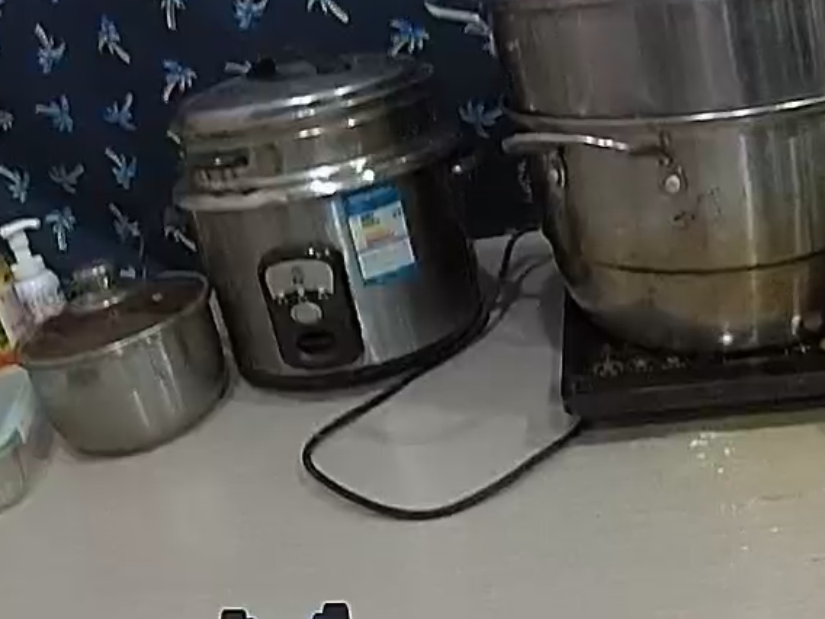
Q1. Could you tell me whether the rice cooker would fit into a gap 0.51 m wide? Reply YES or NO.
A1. YES.

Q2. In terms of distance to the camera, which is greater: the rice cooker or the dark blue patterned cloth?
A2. The dark blue patterned cloth.

